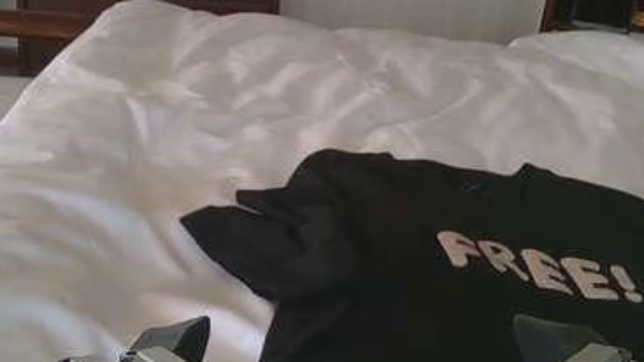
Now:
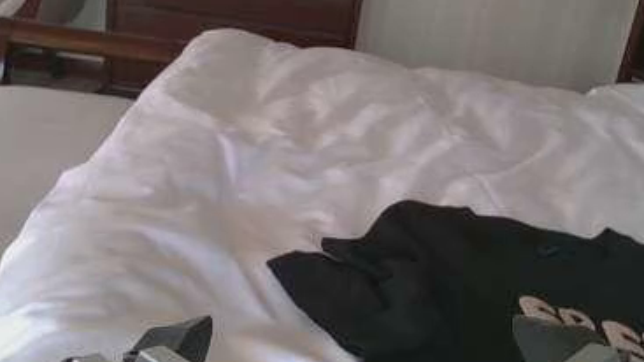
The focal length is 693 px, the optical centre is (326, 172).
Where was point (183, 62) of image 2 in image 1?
[92, 32]
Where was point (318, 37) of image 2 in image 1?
[240, 5]
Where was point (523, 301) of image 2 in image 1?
[442, 236]
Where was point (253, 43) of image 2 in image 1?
[168, 12]
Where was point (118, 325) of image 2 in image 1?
[9, 287]
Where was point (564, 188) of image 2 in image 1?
[484, 131]
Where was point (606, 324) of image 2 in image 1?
[525, 252]
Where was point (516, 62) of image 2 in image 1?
[441, 22]
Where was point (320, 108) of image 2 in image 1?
[238, 70]
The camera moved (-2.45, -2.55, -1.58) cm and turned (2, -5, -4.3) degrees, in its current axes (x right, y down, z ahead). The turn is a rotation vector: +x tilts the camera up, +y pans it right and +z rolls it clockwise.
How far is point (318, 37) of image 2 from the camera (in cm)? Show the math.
Match in image 1: (240, 5)
Lens distortion: small
Corrected for the turn = (240, 5) rotated by (-2, 5, 4.3) degrees = (313, 28)
Parallax in y = 28 − 37 = -9 px, too small to triangulate
Depth by eye ≈ 319.0 cm
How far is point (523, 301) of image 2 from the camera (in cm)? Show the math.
Match in image 1: (442, 236)
Lens distortion: small
Corrected for the turn = (442, 236) rotated by (-2, 5, 4.3) degrees = (500, 273)
Parallax in y = 273 − 301 = -28 px
Pixels from centre = 273 − 172 = 101 px
Depth = (focal length × move down − pixels from centre × move ahead) / parallax = (693 × (-2.55) − 101 × (-1.58)) / (-28) = (-1767.15 − (-159.58)) / (-28) = -1607.57 / (-28) = 57.4 cm
